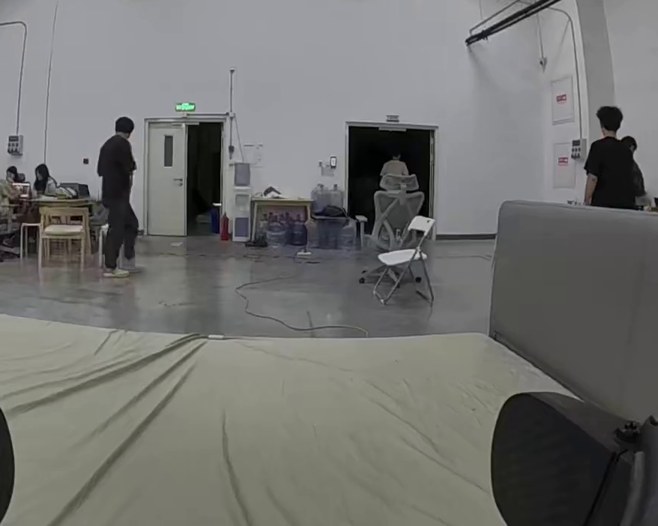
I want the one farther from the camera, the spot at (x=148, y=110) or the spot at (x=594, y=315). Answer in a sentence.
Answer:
The spot at (x=148, y=110), it's more distant.
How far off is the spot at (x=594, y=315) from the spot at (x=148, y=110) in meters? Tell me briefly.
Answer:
Roughly 7.54 m.
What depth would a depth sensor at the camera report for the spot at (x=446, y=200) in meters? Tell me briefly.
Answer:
7.23 m.
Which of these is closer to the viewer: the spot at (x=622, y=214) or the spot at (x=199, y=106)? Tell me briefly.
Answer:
Should be the spot at (x=622, y=214).
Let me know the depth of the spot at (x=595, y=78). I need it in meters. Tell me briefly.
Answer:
Estimated at 6.67 m.
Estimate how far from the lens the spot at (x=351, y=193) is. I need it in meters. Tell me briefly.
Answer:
7.15 m.
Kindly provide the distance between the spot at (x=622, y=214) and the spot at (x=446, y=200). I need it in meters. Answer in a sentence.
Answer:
I get 6.27 m.
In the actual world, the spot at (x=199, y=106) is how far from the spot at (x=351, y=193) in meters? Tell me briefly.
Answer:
Estimated: 3.08 m.
